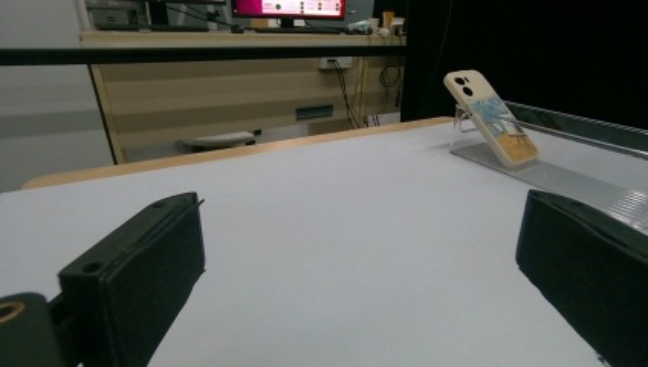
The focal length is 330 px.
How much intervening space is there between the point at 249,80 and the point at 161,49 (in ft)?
1.68

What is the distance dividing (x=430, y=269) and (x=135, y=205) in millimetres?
294

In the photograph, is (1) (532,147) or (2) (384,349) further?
(1) (532,147)

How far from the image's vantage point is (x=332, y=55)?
1266 mm

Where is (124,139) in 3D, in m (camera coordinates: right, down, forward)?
(-0.807, -0.174, 1.327)

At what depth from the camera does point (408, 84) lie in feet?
5.08

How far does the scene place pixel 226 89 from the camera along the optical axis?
1440mm

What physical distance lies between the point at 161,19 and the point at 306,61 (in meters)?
0.76

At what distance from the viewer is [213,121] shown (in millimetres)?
1470

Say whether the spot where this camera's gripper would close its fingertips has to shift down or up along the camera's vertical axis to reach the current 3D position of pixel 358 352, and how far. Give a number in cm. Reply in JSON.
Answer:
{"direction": "down", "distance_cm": 9.2}

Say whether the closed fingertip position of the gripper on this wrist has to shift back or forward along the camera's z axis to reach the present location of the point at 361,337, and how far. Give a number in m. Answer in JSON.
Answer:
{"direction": "forward", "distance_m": 0.091}

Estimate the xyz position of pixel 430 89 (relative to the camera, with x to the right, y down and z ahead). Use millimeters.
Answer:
(462, -412, 1455)

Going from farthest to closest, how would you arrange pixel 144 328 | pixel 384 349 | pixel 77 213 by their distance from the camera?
1. pixel 77 213
2. pixel 384 349
3. pixel 144 328

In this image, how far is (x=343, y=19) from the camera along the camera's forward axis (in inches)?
72.45

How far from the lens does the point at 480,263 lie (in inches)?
10.67

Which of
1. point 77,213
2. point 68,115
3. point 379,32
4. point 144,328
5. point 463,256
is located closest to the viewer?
point 144,328

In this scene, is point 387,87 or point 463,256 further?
point 387,87

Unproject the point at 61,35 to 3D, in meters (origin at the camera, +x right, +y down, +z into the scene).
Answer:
(-0.857, -0.480, 1.072)

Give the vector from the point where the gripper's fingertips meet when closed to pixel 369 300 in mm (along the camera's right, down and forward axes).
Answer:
(21, 75, 118)

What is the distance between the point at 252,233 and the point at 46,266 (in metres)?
0.16

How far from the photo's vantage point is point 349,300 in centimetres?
23.2

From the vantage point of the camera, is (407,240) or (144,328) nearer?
(144,328)

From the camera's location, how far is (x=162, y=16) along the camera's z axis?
1.62 meters

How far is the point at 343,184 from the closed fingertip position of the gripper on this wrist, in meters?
0.29

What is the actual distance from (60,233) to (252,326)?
8.41 inches

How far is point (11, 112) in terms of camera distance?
1095mm
